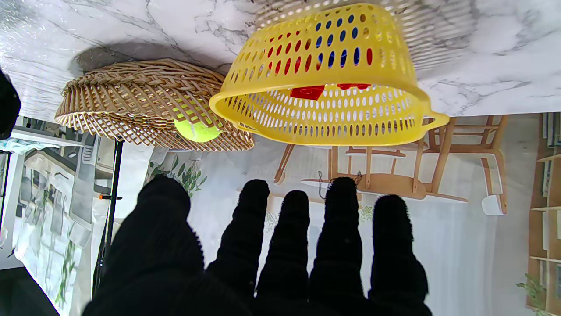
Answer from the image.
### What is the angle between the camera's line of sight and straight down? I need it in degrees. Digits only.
82

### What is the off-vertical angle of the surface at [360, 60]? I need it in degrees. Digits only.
17

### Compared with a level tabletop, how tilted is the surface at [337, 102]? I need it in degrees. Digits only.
64

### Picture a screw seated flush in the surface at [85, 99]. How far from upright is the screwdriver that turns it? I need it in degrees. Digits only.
79

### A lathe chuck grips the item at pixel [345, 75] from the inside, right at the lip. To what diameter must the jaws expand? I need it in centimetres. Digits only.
16.6

